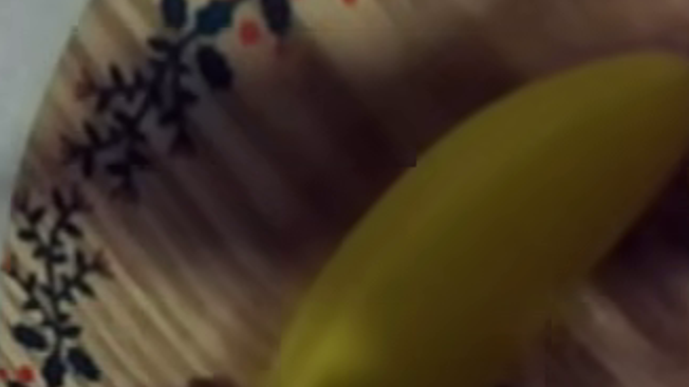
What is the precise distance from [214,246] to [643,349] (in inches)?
3.10

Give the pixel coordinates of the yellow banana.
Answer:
(472,290)

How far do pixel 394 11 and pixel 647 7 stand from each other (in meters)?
0.041

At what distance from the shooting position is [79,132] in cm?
15.0

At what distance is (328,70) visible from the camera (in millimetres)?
137

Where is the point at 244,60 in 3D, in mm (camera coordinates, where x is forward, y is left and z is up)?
(140, 17, 23)

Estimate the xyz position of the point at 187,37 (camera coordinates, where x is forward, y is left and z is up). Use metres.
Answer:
(0.142, 0.028, 0.028)

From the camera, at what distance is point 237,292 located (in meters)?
0.149

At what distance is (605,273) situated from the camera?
13.1cm

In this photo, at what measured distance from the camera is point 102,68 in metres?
0.147

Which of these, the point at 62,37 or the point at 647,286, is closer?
the point at 647,286

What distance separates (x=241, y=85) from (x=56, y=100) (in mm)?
38

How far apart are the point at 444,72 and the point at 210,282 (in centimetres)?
5.8

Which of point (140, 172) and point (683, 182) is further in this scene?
point (140, 172)

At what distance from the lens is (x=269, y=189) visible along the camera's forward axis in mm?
144

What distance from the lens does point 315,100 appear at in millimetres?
139

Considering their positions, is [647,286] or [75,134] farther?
[75,134]

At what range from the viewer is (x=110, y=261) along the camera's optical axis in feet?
0.505
